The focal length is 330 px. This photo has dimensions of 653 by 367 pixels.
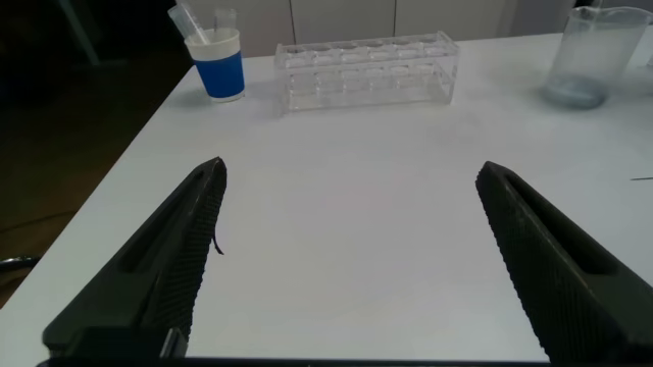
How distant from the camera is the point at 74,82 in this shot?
2.712m

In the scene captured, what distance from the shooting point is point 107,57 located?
3.082 m

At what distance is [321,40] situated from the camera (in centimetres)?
132.6

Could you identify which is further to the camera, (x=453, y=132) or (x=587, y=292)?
(x=453, y=132)

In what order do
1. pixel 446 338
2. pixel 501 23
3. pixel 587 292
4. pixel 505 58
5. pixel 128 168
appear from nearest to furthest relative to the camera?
pixel 587 292, pixel 446 338, pixel 128 168, pixel 505 58, pixel 501 23

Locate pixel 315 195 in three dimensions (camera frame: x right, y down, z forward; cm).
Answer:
(-0.5, 1.3, 33.5)

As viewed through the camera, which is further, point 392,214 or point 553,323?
point 392,214

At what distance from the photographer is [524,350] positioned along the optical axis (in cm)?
21.0

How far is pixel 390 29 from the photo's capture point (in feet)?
4.274

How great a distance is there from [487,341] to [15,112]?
321.3 centimetres

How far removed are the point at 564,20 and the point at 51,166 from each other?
98.54 inches

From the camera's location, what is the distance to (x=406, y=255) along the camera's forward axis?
0.271 metres

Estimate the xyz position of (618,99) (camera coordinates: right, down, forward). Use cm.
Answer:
(39.4, -11.0, 43.1)

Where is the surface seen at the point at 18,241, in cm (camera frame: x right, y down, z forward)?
(-131.6, 25.7, 142.5)

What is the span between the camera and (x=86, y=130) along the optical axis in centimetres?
210.6

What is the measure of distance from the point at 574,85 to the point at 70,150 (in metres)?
2.380

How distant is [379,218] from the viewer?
0.304 meters

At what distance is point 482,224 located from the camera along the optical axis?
0.949 ft

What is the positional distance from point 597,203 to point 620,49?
0.199 m

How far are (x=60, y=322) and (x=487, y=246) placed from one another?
283 millimetres

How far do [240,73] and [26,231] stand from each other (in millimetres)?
1590

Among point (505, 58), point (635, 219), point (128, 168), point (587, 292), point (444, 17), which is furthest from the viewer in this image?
point (444, 17)

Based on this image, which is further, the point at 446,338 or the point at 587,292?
the point at 446,338
